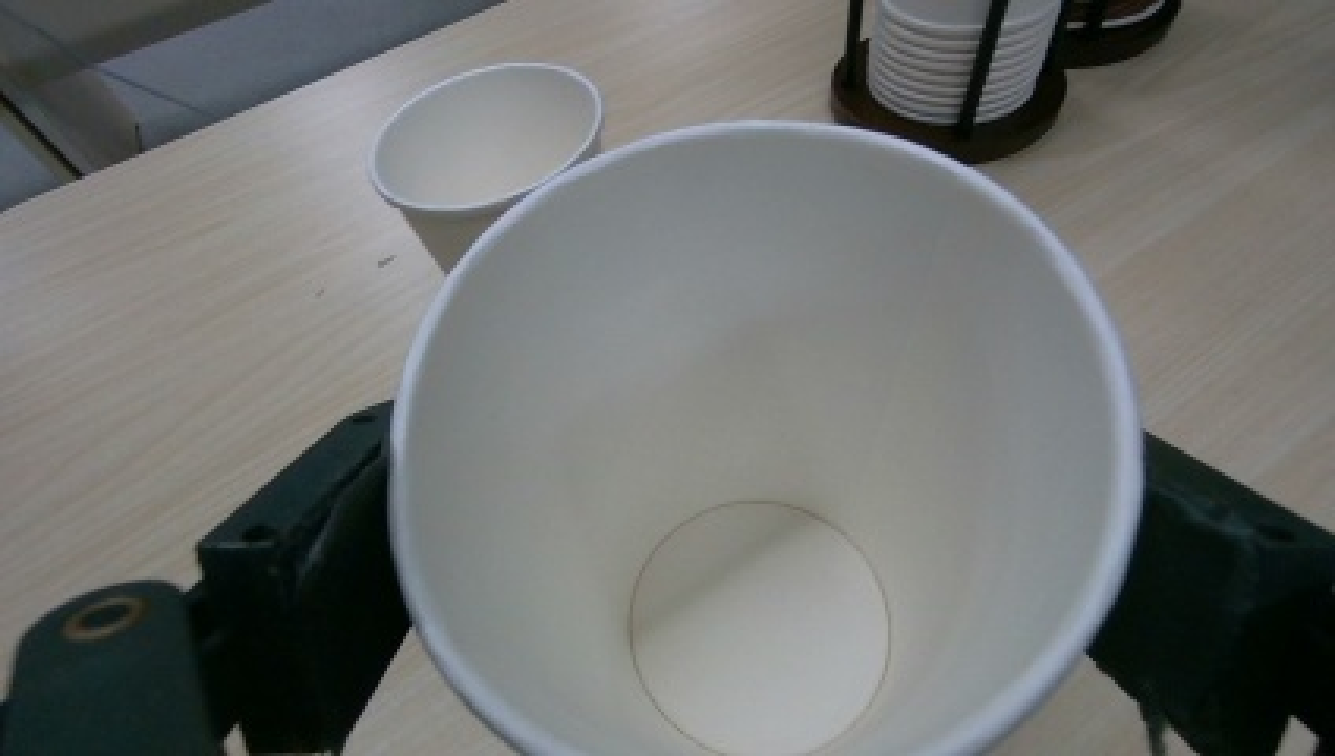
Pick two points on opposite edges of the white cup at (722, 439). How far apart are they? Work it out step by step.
Actual size ≈ 7.4 cm
Edge pixels: (391, 439), (1138, 439)
Apparent size = 1138 - 391 = 747 px
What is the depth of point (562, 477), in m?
0.114
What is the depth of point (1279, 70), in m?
0.319
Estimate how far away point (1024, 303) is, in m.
0.078
